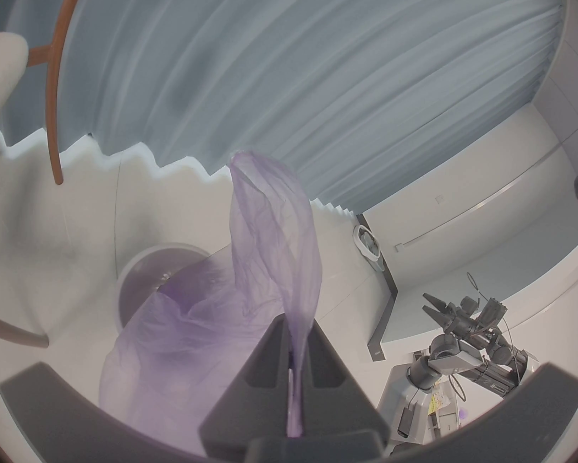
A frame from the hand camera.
How far is the surface at (x=417, y=224) located from the surface at (x=385, y=111) in inches? Return JSON. -> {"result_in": 56.3}
What distance separates the surface at (x=385, y=111) from the camera in inches? Return JSON. -> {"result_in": 27.7}
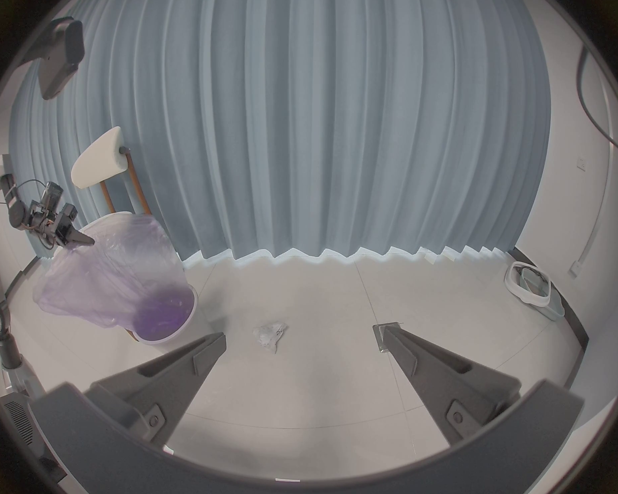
How far is the surface at (x=274, y=186) located from the surface at (x=335, y=357) in inches? Return JSON. -> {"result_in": 27.6}
What distance separates the surface at (x=205, y=268) from the camera in inches? Return JSON. -> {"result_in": 34.8}
